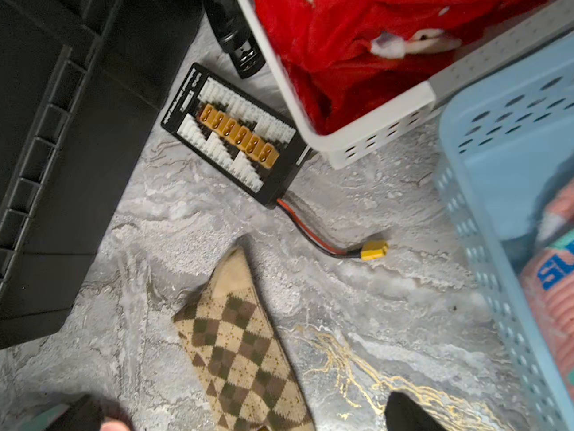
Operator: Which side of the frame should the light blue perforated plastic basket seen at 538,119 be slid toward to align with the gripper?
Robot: left
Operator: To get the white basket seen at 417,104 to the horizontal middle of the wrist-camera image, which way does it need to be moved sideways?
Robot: left
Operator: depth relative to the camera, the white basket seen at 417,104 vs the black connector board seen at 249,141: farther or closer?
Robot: closer
